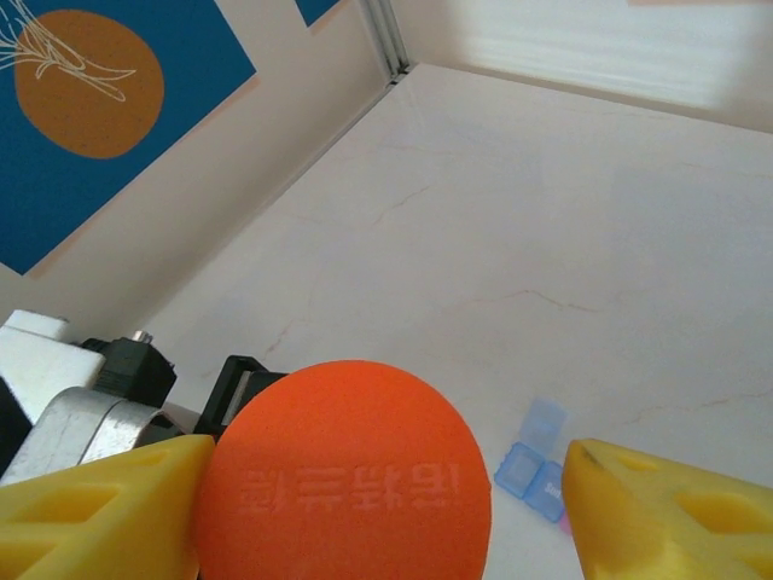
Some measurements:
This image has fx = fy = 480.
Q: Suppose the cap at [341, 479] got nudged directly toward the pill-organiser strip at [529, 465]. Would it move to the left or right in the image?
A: Right.
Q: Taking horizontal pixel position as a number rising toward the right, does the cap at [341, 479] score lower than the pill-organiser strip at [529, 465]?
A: Yes.
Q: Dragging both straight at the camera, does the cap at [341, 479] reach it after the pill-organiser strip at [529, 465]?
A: No.
